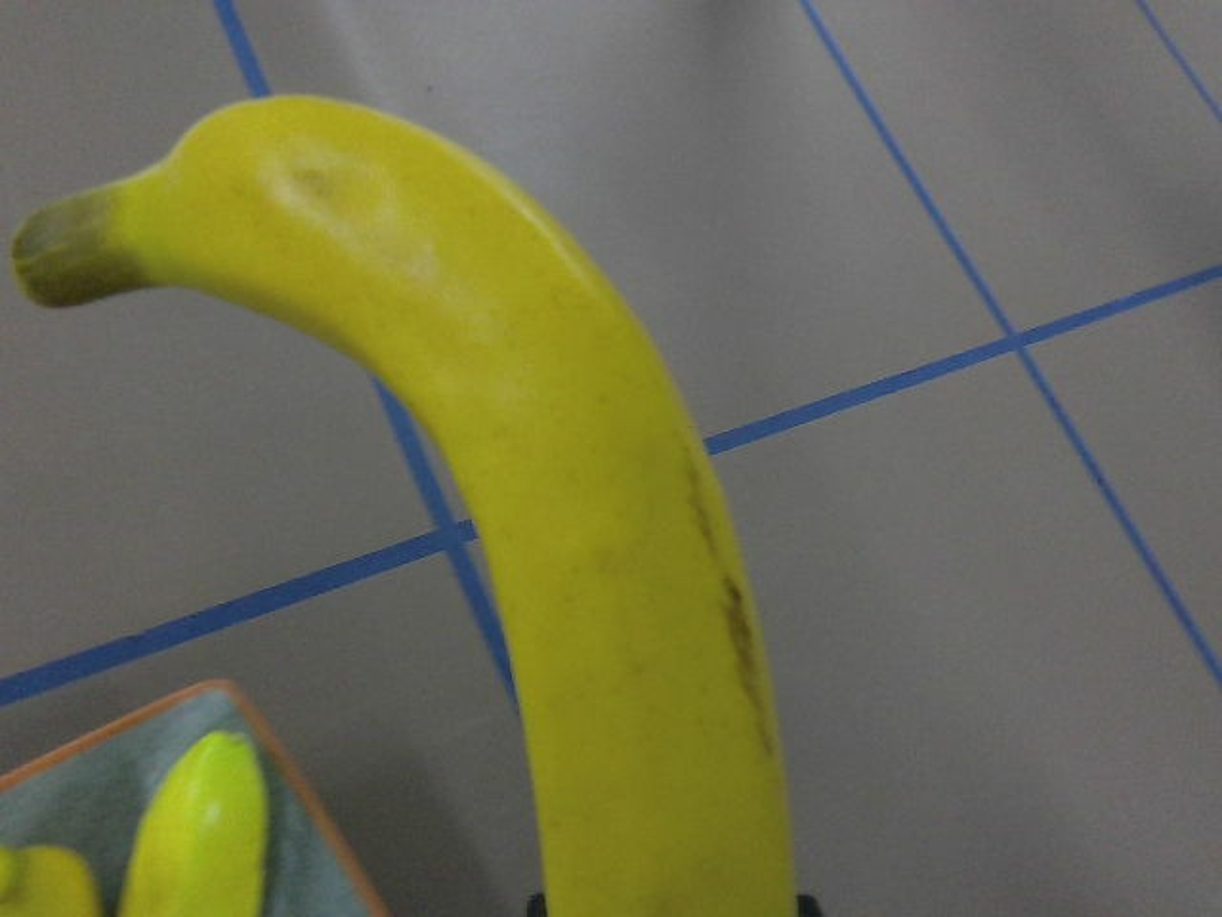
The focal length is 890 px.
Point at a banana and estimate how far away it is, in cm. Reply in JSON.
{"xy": [325, 214], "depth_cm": 14.4}
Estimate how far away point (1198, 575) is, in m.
0.560
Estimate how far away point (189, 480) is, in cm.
38.3
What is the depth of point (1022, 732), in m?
0.476
